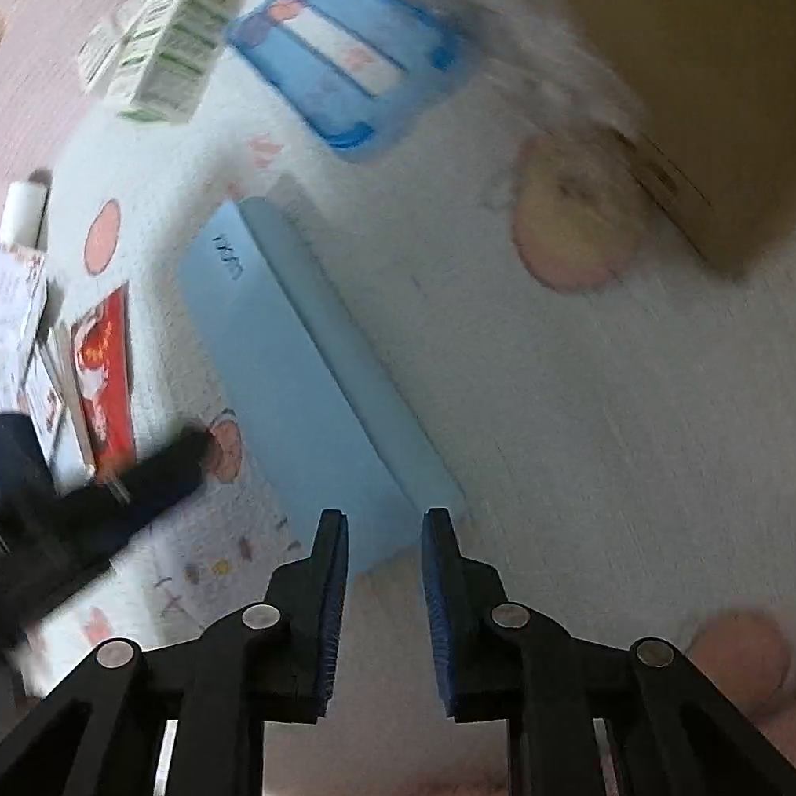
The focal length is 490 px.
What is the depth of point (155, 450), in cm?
14.7
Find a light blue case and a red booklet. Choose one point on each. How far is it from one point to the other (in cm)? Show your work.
Light blue case: pixel (329, 428), depth ≈ 16.9 cm
Red booklet: pixel (97, 339), depth ≈ 29.7 cm
Gap across the image ≈ 18.7 cm
Depth gap = 29.7 − 16.9 = 12.8 cm
Distance = √(gap across the image² + depth gap²) = √(18.7² + 12.8²) = 22.7 cm
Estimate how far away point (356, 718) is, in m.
0.192
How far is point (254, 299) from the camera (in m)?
0.185
